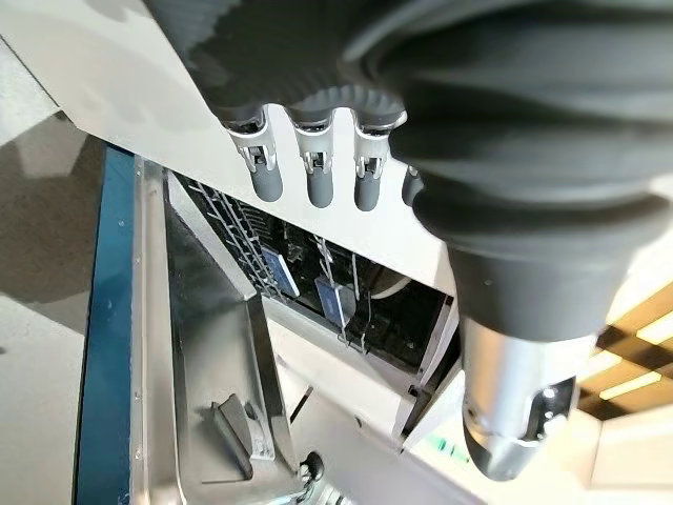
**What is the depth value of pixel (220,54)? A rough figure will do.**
Close to 74 mm.

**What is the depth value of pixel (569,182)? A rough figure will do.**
Close to 48 mm.

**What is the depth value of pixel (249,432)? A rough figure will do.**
Close to 508 mm.

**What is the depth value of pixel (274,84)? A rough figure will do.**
Close to 80 mm.

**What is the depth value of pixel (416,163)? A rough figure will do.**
Close to 62 mm.

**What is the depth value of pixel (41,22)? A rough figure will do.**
Close to 320 mm.

